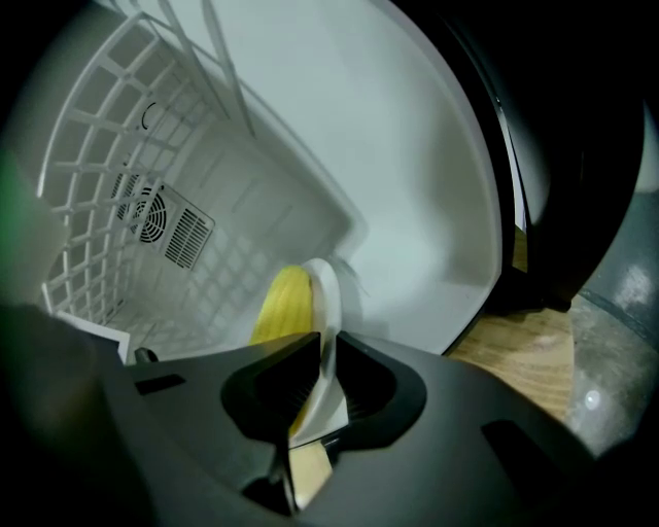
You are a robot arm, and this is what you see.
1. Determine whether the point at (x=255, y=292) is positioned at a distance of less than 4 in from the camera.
Nope.
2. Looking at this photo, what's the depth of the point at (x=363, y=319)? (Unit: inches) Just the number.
4.5
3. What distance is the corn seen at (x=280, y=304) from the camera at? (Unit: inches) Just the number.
5.2
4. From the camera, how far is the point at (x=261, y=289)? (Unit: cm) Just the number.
24.3
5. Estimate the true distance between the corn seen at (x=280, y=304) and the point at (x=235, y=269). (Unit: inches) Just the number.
5.4
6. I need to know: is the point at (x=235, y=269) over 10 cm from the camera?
Yep.
